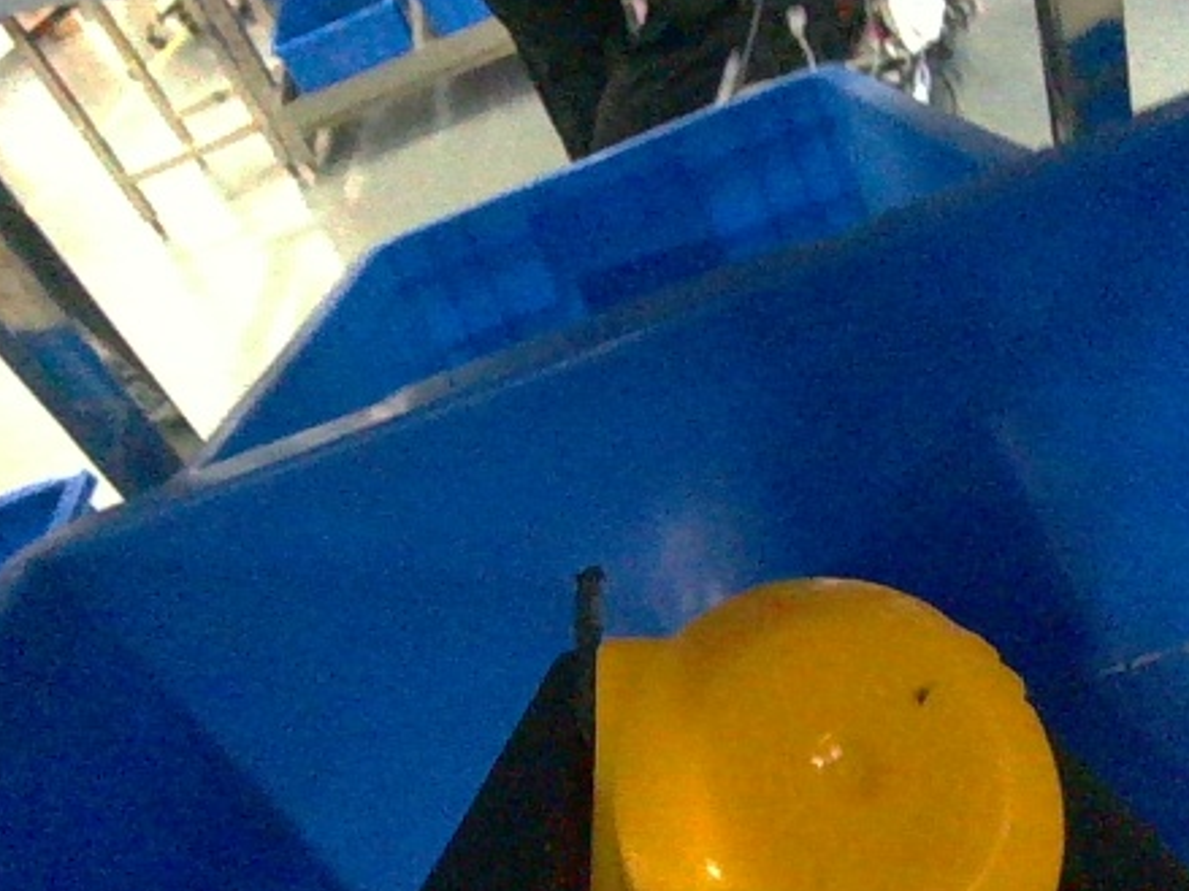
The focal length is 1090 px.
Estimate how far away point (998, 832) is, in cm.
6.2
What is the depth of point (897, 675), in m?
0.067
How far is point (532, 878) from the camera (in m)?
0.065
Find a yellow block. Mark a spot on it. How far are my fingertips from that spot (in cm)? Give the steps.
Where the fingertips would meet: at (759, 699), depth ≈ 10.0 cm
Yellow block: at (832, 819), depth ≈ 6.3 cm
Forward = object depth - fingertip depth = 6.3 - 10.0 = -3.7 cm
Right of the fingertips ≈ 0.1 cm
Down from the fingertips ≈ -0.1 cm
Total distance = √(forward² + right² + down²) = √((-3.7)² + 0.1² + (-0.1)²) = 3.7 cm
